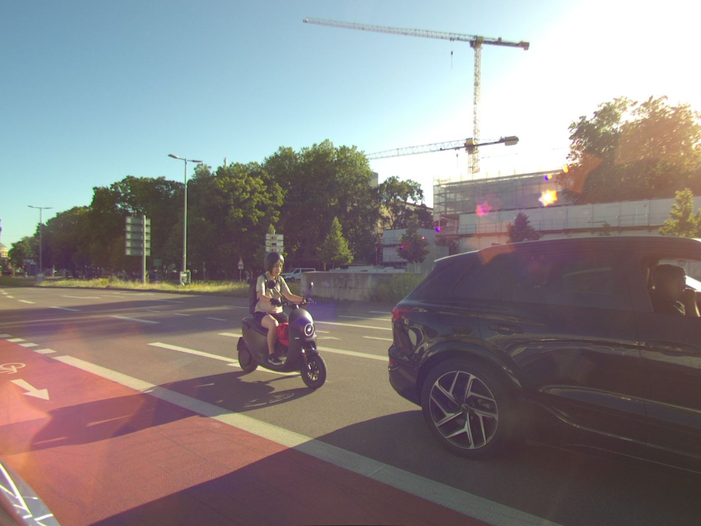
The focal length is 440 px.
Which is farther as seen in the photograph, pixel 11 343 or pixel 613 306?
pixel 11 343

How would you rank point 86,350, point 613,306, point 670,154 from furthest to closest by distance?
1. point 670,154
2. point 86,350
3. point 613,306

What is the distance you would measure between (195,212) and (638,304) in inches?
2593

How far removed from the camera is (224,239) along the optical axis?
2632 inches

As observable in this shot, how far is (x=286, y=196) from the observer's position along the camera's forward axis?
70541mm

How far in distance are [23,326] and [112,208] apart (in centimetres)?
7750

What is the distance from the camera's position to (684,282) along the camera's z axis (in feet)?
10.9

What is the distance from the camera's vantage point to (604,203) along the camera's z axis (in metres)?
44.1

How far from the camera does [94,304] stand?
1954 centimetres

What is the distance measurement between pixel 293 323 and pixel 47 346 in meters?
5.81

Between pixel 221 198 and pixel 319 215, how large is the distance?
1651cm

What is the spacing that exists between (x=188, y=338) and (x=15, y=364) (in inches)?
123

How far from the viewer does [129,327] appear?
38.1 ft

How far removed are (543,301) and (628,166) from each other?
2209 inches

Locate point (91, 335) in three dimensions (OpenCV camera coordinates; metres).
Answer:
(-5.97, 1.62, 10.12)

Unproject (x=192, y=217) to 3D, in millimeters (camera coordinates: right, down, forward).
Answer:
(-22732, -6381, 62853)

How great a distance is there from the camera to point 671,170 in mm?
47748

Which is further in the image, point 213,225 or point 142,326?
point 213,225

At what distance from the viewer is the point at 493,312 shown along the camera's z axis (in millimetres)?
3151

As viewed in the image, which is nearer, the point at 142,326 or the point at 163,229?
the point at 142,326

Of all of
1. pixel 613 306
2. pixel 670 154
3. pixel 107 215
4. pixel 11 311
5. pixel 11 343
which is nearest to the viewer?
pixel 613 306

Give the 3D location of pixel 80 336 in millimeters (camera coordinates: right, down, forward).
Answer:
(-6133, 1611, 9976)

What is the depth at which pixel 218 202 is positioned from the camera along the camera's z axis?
61342mm
